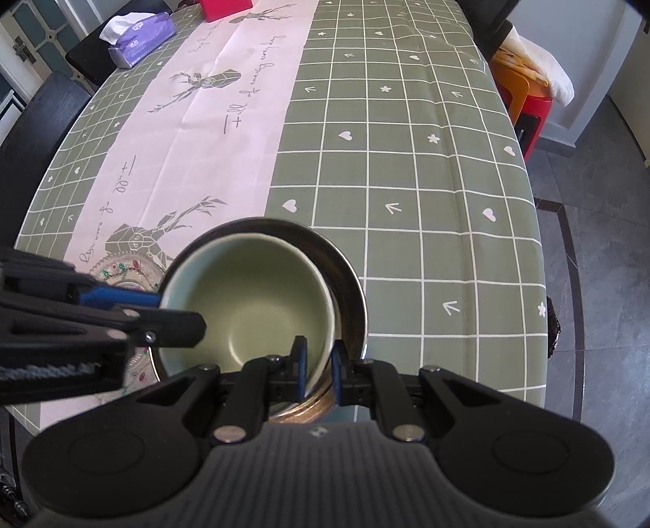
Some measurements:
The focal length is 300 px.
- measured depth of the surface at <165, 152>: 35 centimetres.
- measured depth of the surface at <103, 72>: 50 centimetres.
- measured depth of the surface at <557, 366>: 82 centimetres.
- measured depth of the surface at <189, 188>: 32 centimetres.
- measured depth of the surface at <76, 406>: 24 centimetres.
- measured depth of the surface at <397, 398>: 7 centimetres.
